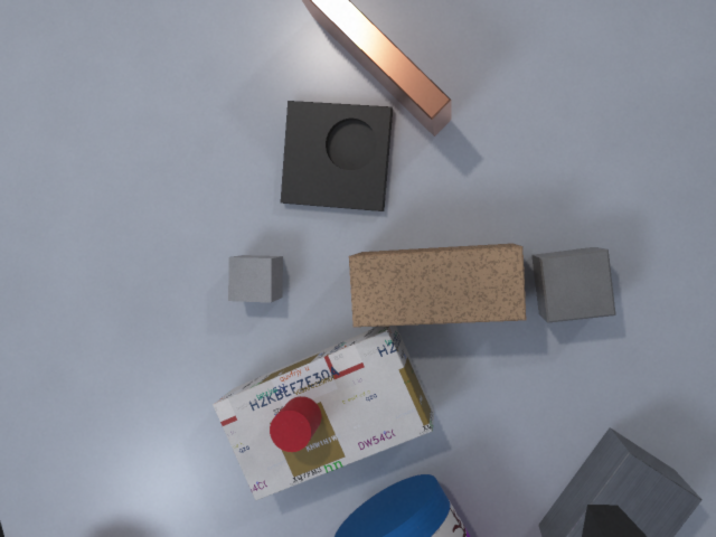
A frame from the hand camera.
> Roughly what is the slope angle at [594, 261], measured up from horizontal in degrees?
0
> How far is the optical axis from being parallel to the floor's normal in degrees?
9
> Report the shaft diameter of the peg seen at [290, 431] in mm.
23
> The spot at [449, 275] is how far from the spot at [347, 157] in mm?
107
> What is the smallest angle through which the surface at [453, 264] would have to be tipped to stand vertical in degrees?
90
